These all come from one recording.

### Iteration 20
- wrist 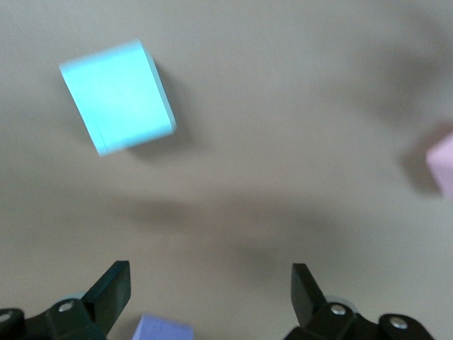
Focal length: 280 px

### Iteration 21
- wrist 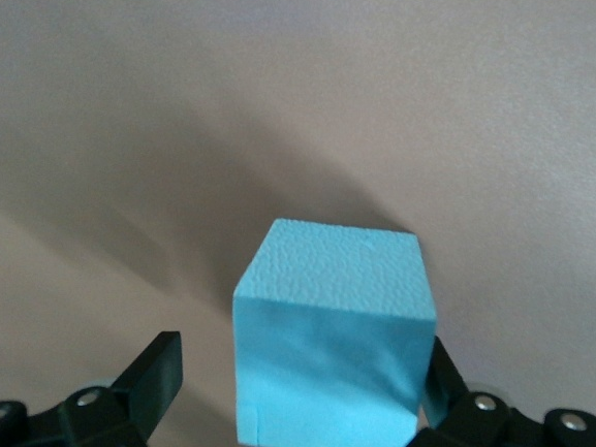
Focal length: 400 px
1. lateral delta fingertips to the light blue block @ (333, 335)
1.3 cm to the right
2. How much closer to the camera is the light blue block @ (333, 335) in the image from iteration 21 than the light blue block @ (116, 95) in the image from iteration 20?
7.7 cm
